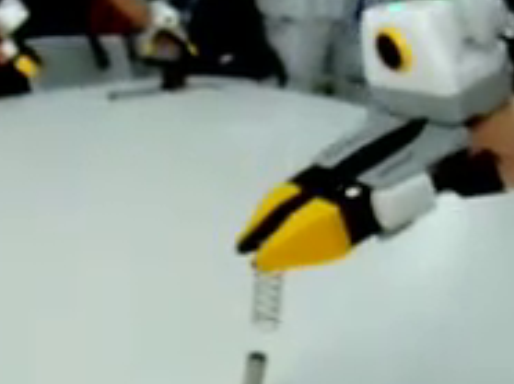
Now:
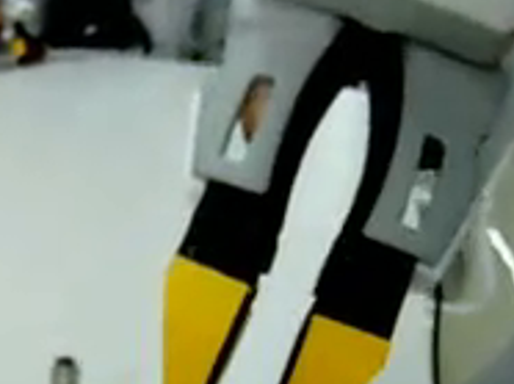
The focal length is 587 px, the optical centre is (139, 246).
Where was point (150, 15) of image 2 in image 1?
[284, 46]
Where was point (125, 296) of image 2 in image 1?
[282, 315]
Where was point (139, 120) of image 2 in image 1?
[282, 151]
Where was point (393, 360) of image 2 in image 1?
out of view
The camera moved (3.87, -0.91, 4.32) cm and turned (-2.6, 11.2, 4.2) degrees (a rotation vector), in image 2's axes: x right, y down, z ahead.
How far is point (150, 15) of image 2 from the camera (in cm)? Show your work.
In image 1: (284, 46)
Lens distortion: too large to triangulate
Depth by eye ≈ 255.6 cm
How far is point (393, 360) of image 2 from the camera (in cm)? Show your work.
In image 1: out of view, so can't triangulate
Depth by eye ≈ 40.2 cm
